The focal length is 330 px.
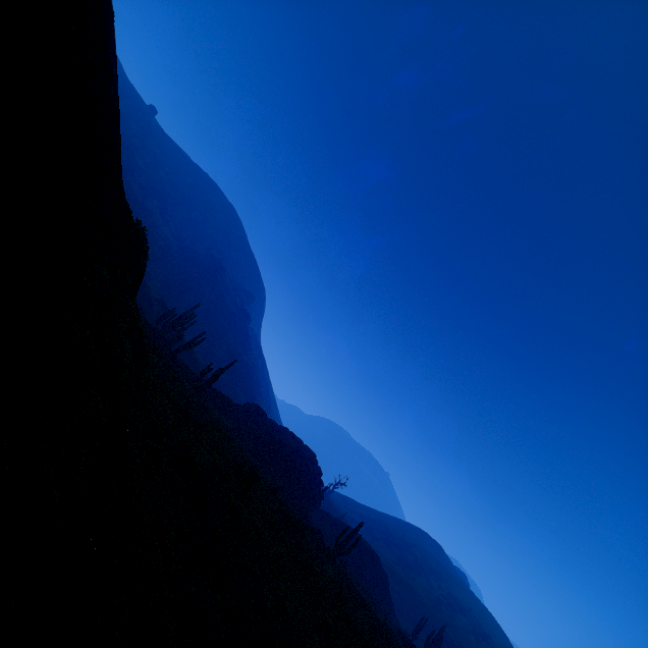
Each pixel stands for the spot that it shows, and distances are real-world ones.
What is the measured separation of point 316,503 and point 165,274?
5313cm

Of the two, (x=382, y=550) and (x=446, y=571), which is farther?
(x=446, y=571)

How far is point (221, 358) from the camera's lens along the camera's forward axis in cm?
6711

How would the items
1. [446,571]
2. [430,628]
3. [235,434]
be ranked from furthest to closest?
[446,571] → [430,628] → [235,434]

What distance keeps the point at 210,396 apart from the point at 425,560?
67.6m

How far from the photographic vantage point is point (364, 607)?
16884mm

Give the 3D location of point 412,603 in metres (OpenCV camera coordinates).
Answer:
(15.12, 48.12, 56.05)

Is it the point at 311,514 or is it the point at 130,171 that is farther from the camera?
the point at 130,171

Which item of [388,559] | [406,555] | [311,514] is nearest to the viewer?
[311,514]

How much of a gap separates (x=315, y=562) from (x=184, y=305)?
62.0 m

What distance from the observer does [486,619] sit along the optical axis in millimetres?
66863

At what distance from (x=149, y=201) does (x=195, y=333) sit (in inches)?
1395

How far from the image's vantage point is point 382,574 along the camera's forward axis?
3983cm

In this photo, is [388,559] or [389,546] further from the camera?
[389,546]

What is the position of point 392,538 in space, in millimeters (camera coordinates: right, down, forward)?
(15489, 48468, 73609)

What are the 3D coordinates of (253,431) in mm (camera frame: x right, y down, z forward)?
(-7485, 11350, 34365)

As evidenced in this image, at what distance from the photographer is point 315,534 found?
21.5 m

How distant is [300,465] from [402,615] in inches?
1637

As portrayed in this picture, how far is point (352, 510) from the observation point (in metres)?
79.9

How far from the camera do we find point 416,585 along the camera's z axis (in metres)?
60.7

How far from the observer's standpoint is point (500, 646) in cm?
6255

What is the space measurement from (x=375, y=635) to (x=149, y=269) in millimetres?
64423

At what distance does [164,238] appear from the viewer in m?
73.6
